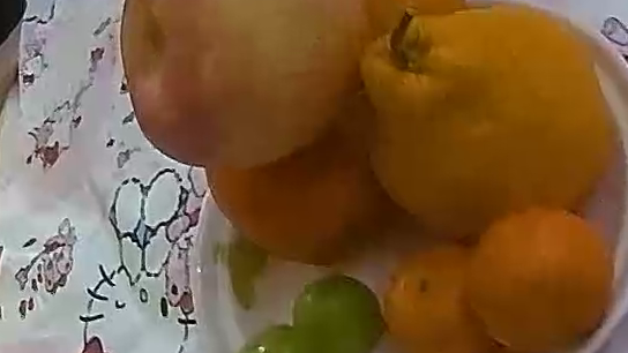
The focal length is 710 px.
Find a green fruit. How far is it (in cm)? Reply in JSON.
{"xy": [333, 309], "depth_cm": 26.6}
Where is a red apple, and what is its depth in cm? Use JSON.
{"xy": [243, 39], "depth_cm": 18.7}
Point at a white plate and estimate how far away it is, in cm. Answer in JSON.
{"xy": [627, 201], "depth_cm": 23.0}
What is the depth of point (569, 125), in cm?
21.5
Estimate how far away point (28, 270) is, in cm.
40.2
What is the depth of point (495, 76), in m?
0.202
